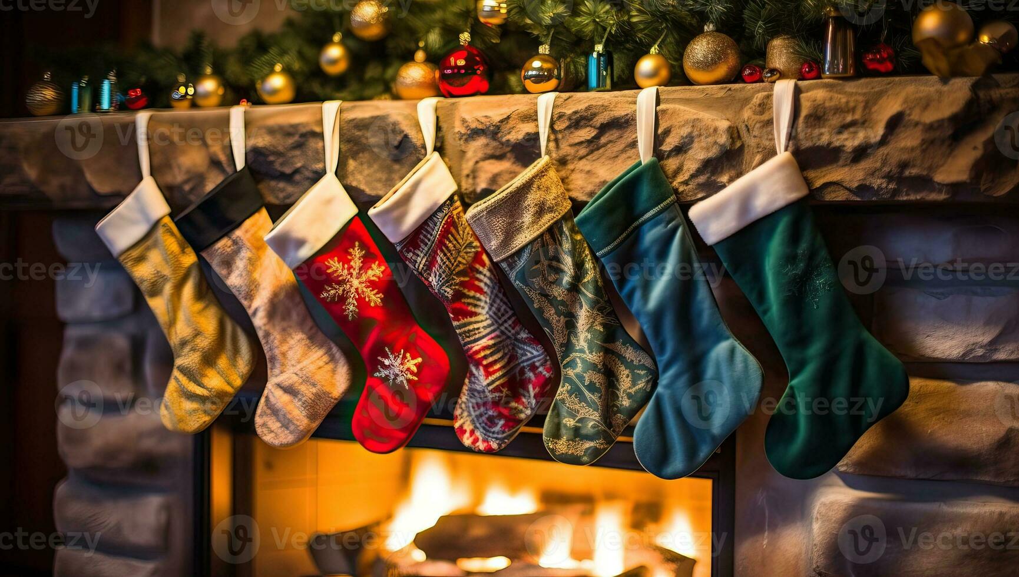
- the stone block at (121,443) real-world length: 21 cm
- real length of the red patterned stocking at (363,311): 47 cm
